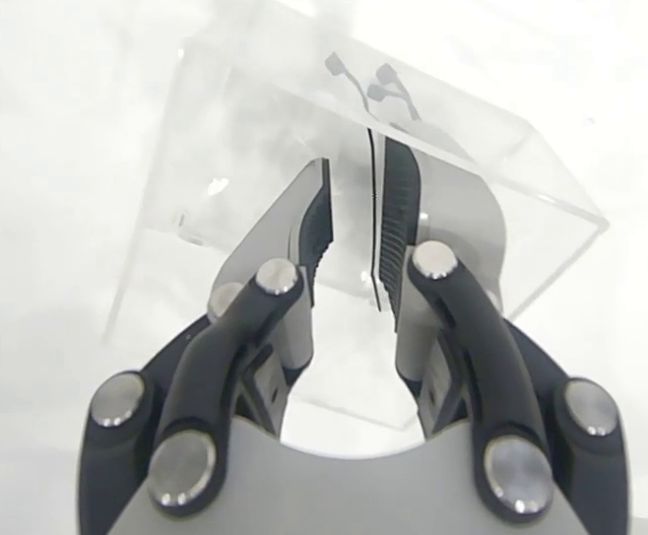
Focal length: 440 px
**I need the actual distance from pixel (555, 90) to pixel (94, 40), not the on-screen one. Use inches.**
approx. 5.1 inches

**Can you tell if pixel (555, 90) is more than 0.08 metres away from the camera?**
yep

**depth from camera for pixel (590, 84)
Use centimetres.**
approx. 10.9 centimetres

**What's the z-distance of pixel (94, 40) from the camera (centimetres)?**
approx. 11.3 centimetres

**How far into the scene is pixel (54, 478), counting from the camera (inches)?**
approx. 71.0 inches

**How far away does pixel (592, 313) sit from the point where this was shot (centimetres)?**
approx. 17.5 centimetres

